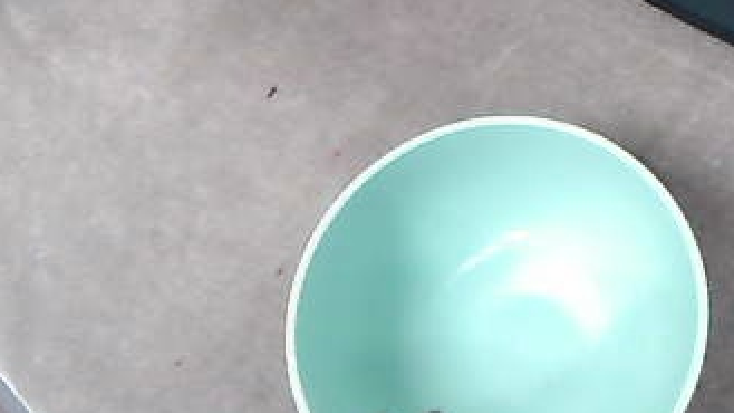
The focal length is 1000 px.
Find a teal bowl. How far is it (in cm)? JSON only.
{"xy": [503, 277], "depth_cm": 34.2}
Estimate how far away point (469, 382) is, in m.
0.33
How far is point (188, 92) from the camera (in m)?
0.42
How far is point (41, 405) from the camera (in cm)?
38.2
